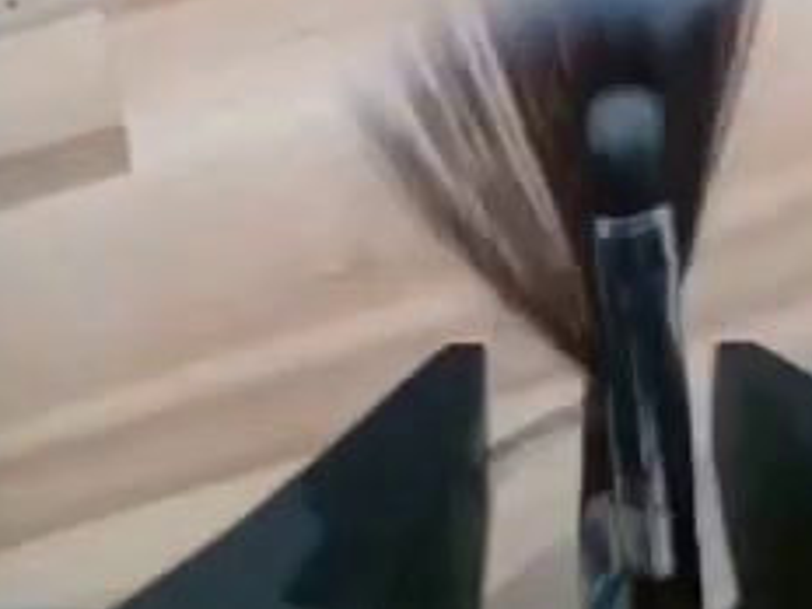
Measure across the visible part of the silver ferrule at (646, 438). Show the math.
Physical span ≈ 3.2 cm
Opposite edges: (630, 213), (656, 576)
Span in pixels = √((656 - 630)² + (576 - 213)²) = 364 px
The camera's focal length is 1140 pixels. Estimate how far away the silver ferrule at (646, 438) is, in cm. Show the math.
Depth = focal length · physical span / span in pixels = 1140 · 3.2 / 364 = 10.0 cm
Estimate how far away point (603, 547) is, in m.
0.10
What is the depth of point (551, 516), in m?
0.19
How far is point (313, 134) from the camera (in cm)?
23.1
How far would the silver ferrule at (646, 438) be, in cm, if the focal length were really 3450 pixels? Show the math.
Depth = focal length · physical span / span in pixels = 3450 · 3.2 / 364 = 30.3 cm
